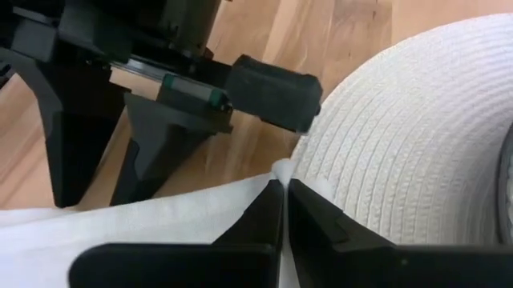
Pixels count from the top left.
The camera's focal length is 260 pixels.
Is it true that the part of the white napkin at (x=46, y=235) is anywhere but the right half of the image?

Yes.

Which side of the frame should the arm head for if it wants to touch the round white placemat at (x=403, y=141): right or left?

Right.

